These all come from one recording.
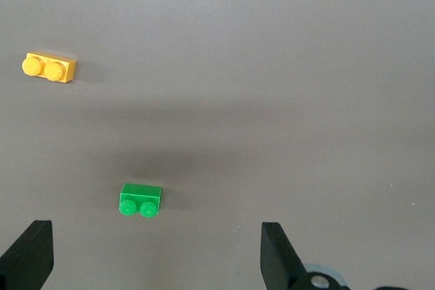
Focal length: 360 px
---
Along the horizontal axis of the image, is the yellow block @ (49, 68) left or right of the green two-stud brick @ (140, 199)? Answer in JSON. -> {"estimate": "left"}
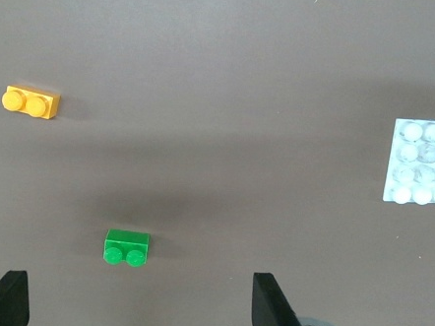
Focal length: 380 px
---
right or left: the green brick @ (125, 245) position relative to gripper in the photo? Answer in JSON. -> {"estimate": "left"}
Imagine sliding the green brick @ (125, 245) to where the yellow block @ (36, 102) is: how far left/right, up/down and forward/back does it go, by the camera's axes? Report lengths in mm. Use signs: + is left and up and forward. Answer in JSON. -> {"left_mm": 114, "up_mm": 203, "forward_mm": -47}
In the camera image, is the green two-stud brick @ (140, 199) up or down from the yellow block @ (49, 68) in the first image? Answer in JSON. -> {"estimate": "down"}
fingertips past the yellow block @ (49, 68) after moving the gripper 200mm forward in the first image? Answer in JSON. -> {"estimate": false}
